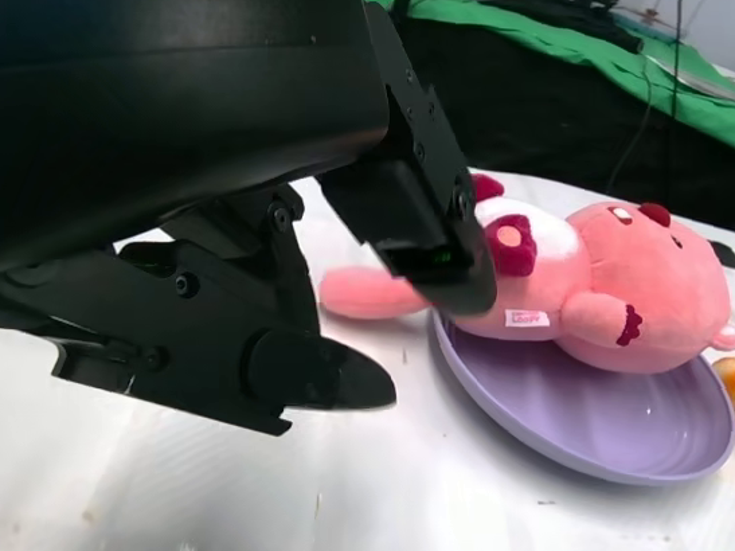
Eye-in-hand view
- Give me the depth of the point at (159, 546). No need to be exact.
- 20 cm.
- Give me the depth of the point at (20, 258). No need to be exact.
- 6 cm.
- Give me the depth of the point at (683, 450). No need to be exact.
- 30 cm.
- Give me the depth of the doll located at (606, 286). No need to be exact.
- 29 cm.
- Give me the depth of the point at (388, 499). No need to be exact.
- 24 cm.
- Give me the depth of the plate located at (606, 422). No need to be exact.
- 31 cm.
